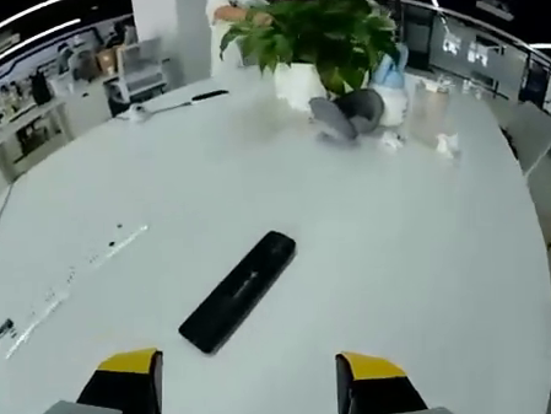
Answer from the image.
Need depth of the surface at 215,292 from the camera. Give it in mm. 234 mm.
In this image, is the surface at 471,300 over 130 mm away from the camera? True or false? True.
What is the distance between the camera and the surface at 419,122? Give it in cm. 47.4 cm.
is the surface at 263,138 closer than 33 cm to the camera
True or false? False.
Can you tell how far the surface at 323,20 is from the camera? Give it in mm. 404 mm.
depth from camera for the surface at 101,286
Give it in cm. 24.3 cm.
